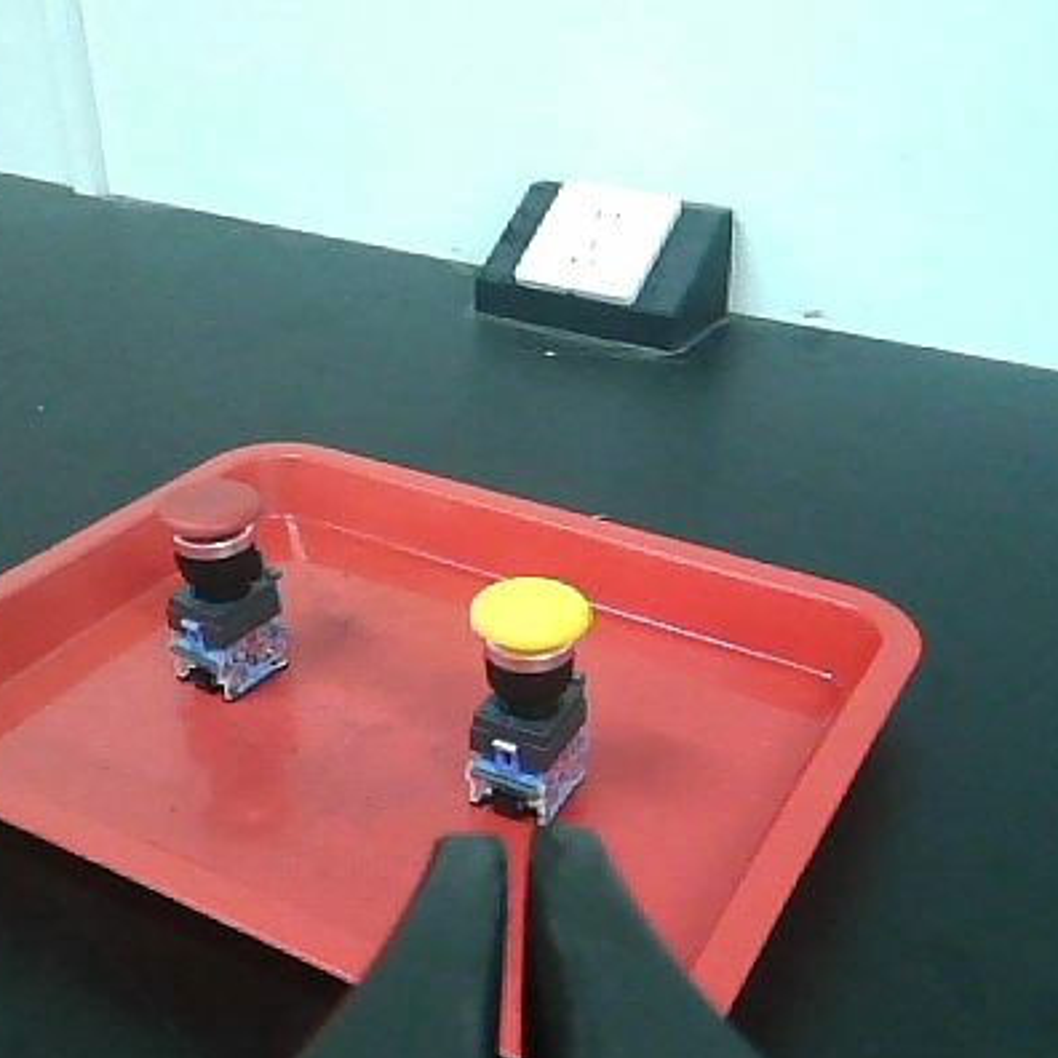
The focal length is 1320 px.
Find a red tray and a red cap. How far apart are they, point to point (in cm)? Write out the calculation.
Red tray: pixel (287, 813), depth: about 44.9 cm
Red cap: pixel (209, 508), depth: about 47.6 cm
Gap across the image: about 11.0 cm
Depth gap = 47.6 - 44.9 = 2.7 cm
Total distance = sqrt(gap across the image^2 + depth gap^2) = sqrt(11.0^2 + 2.7^2) = 11.3 cm
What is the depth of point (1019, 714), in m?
0.503
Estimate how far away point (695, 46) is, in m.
0.819
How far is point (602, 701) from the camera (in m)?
0.506
